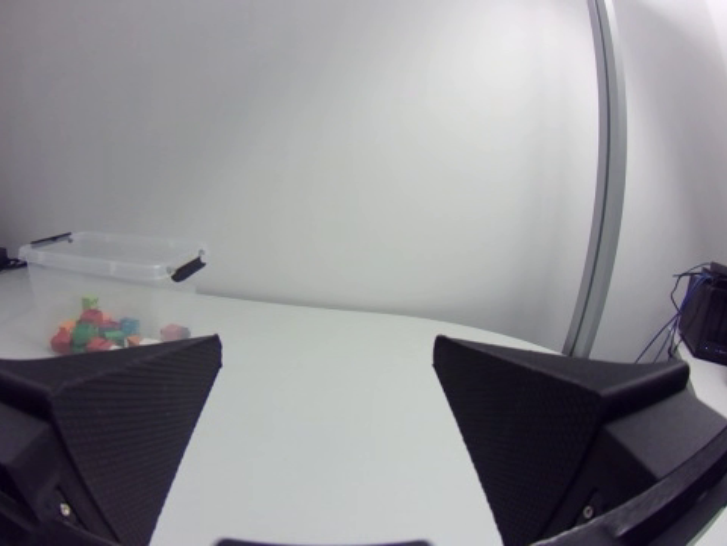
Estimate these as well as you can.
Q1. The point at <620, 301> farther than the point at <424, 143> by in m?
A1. approx. 0.115 m

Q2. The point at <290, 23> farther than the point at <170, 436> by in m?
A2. approx. 0.579 m

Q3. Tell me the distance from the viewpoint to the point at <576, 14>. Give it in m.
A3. approx. 0.672 m

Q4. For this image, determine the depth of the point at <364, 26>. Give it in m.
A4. approx. 0.668 m

